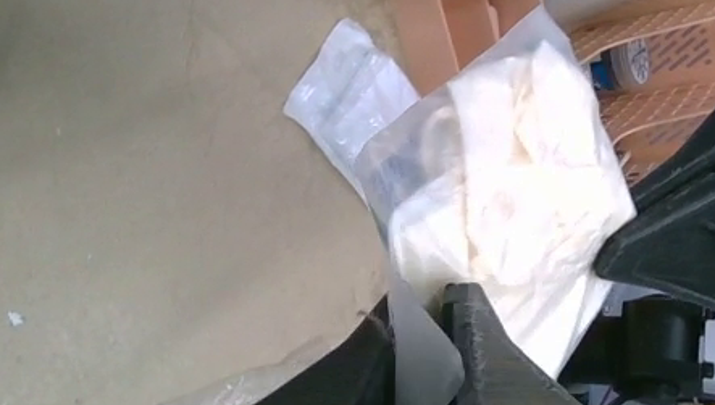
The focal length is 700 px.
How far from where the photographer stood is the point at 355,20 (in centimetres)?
47.7

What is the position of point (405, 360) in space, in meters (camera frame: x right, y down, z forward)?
(0.008, 0.026, 0.114)

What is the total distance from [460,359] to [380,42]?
0.42 meters

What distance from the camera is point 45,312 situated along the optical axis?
0.32 m

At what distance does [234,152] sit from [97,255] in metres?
0.09

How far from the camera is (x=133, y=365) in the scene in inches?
13.77

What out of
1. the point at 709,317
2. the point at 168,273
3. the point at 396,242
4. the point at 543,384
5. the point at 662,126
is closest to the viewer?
the point at 543,384

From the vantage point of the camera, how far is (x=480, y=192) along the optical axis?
151mm

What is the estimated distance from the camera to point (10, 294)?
0.31 m

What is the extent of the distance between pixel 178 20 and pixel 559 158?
0.27 m

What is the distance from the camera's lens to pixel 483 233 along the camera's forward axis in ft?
0.50

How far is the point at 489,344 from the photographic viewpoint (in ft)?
0.36

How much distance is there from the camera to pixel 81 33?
340 millimetres

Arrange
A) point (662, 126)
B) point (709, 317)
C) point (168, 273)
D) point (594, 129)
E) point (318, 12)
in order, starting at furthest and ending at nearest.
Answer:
point (662, 126), point (709, 317), point (318, 12), point (168, 273), point (594, 129)

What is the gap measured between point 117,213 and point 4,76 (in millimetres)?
75

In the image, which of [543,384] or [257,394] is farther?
[257,394]

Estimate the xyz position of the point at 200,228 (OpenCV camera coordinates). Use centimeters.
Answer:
(-7.9, 1.3, 38.1)

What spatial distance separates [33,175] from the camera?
321 millimetres

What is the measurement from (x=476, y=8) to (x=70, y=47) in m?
0.27

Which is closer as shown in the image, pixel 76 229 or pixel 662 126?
pixel 76 229

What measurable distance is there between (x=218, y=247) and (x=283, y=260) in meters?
0.04

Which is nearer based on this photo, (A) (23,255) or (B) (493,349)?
(B) (493,349)

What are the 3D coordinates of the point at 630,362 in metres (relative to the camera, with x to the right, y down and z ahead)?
(0.225, 0.133, 0.548)
